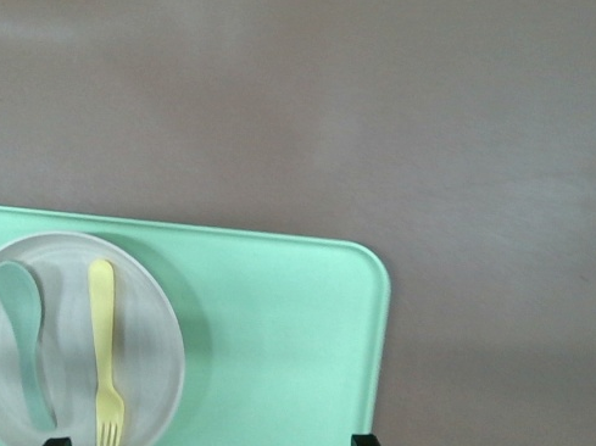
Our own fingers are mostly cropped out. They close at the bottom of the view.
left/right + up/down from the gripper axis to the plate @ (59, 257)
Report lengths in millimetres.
It's 138 mm to the left and 46 mm up.
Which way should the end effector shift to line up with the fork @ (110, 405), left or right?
Pretty sure it's left.
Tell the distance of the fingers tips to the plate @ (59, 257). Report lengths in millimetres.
It measures 269 mm.
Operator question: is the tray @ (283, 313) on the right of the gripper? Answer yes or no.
yes
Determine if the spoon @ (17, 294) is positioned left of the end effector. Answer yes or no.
yes
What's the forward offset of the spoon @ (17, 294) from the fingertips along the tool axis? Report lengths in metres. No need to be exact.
I'd say 0.22 m.
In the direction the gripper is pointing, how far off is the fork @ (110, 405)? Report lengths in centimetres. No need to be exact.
22 cm from the fingertips.
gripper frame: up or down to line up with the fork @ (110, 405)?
In the gripper's own frame, pointing straight at the fork @ (110, 405) requires the gripper to move down.
